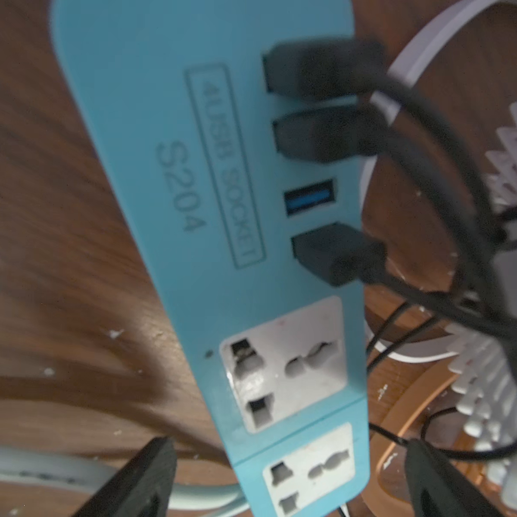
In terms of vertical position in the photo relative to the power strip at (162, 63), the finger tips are further down.
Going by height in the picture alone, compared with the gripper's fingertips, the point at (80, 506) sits lower.
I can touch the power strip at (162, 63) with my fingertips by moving 2.1 cm left, 9.5 cm up and 0.3 cm back.
